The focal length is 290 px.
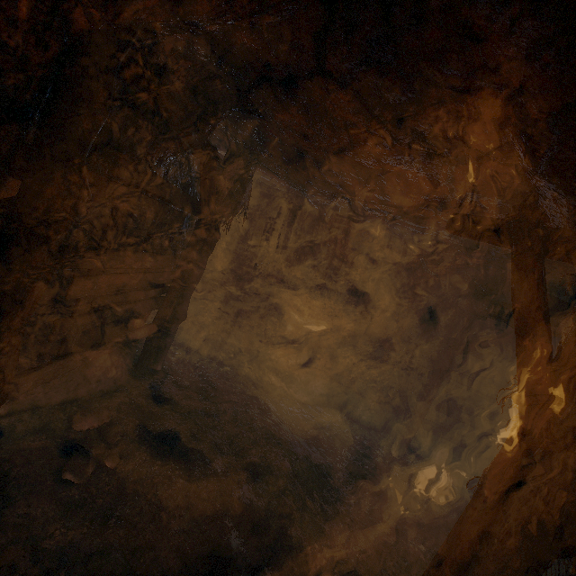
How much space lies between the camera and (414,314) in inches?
256

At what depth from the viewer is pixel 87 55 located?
1.85 metres

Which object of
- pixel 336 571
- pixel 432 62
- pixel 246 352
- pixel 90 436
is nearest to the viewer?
pixel 432 62

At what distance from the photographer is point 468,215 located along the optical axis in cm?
294

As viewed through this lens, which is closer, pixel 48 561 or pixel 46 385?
pixel 48 561

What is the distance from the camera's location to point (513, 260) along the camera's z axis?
2.41 meters

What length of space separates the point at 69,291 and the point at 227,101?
2.78 metres

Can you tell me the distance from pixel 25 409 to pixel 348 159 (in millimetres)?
5010

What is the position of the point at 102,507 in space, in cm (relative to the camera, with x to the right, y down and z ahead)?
(-196, 231, 304)

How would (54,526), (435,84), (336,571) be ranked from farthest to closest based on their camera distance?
1. (336,571)
2. (54,526)
3. (435,84)

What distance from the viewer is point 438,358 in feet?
22.6

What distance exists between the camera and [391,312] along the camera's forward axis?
22.3 ft

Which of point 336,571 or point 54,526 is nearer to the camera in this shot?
point 54,526

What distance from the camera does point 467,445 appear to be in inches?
265

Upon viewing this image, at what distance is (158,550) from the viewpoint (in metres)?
2.86

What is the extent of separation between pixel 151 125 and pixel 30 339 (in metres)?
2.93

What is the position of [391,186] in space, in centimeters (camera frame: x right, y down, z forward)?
(128, -126, 357)

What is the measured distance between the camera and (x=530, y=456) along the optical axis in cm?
213

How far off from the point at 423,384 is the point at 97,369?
273 inches

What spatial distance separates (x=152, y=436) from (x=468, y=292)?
20.9ft

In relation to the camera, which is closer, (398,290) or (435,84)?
(435,84)

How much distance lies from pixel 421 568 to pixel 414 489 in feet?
5.55

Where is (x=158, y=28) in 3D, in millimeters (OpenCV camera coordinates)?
(-1032, -2074, 2301)
